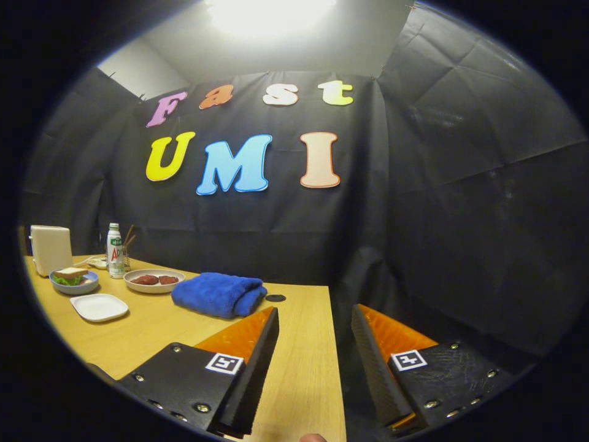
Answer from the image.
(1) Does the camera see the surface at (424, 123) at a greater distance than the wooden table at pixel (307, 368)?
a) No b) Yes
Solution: b) Yes
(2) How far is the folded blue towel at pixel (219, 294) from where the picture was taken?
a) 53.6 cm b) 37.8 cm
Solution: b) 37.8 cm
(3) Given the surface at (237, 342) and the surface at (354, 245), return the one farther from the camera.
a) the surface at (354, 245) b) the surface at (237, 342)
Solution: a) the surface at (354, 245)
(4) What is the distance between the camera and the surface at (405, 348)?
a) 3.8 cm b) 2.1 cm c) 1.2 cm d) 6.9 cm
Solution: d) 6.9 cm
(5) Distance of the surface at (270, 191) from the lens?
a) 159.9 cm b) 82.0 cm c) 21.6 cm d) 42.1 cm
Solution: b) 82.0 cm
